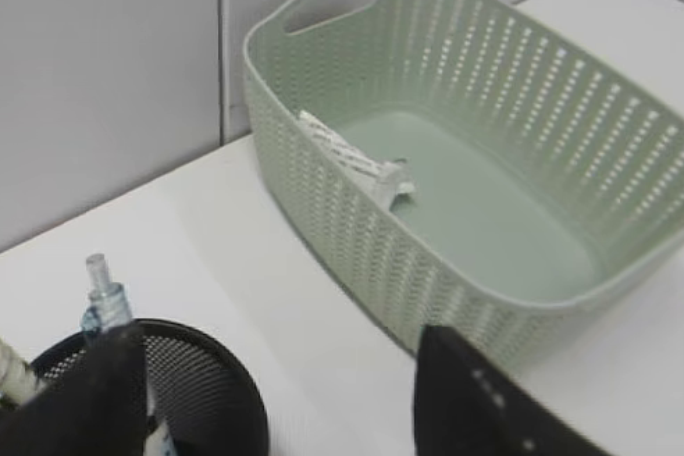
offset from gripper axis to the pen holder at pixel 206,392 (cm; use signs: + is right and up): [-2.3, -7.6]
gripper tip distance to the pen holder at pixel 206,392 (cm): 12.3
